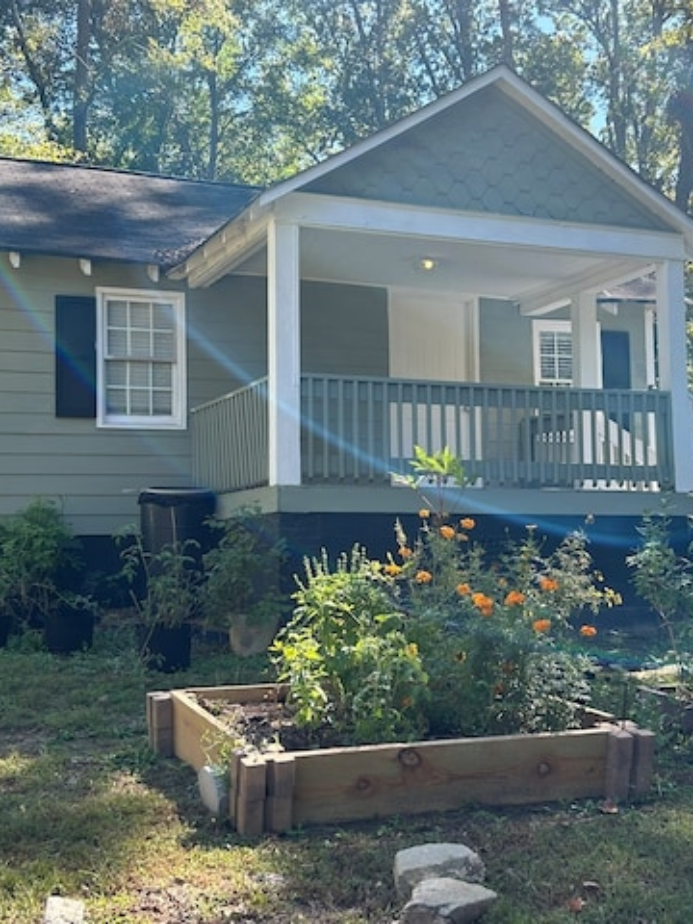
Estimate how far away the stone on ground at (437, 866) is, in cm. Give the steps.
Edge pixels: (393, 876), (480, 857)
True size ≈ 28.3 cm
Size in pixels = √((480 - 393)² + (876 - 857)²) = 89 px
Focal length ≈ 1070 px
Depth = focal length × true size / size in pixels = 1070 × 28.3 / 89 = 340.2 cm
